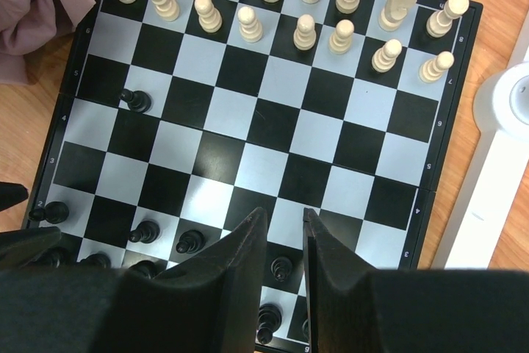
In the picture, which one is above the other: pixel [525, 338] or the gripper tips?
In the picture, the gripper tips are above pixel [525, 338].
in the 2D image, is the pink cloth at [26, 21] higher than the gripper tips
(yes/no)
Yes.
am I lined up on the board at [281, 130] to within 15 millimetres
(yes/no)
No
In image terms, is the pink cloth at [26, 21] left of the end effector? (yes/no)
Yes
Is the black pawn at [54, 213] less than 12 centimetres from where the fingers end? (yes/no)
No
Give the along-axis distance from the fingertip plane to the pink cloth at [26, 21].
13.0 centimetres or so.
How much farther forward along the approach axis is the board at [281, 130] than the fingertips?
Looks like 8.8 centimetres.
